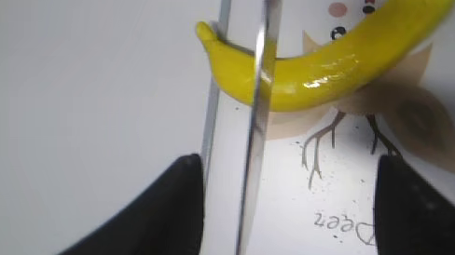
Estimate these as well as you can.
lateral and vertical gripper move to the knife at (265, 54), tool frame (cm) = left: 1.4, down: 3.1
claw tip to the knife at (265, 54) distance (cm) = 20.7
